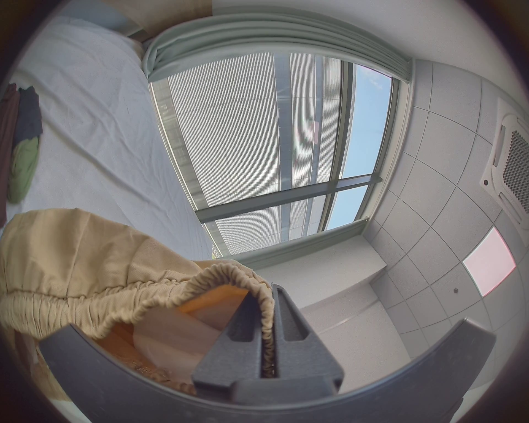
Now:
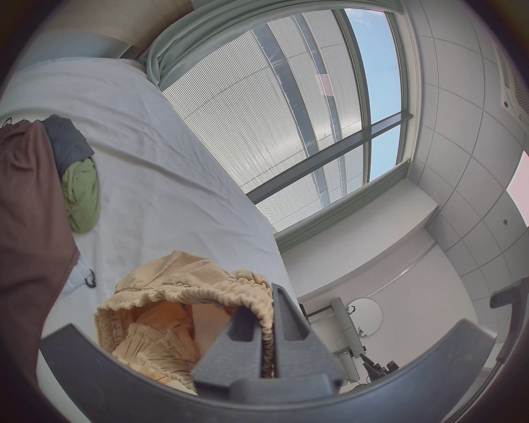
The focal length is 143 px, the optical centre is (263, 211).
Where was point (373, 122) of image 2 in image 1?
[341, 177]
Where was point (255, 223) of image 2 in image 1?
[191, 243]
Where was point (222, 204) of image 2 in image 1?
[155, 215]
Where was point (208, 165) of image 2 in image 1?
[160, 171]
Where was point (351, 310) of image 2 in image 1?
hidden
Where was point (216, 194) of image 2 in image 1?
[153, 203]
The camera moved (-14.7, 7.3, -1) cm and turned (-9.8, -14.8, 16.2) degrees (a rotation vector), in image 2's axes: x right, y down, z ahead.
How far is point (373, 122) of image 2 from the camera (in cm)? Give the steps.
Same point in image 1: (341, 177)
Lens distortion: too large to triangulate
Depth by eye ~ 134.7 cm
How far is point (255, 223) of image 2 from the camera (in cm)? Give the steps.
Same point in image 1: (191, 243)
Lens distortion: too large to triangulate
Depth by eye ~ 119.7 cm
